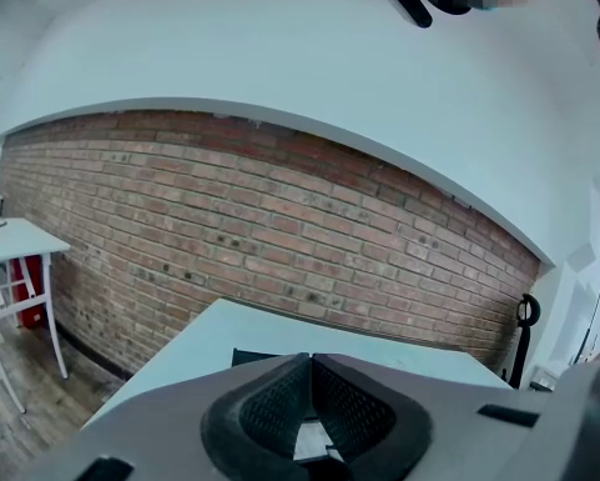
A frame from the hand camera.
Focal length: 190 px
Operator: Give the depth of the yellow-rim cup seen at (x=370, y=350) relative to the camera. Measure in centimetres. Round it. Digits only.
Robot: Not visible.
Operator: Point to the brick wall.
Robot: (x=283, y=241)
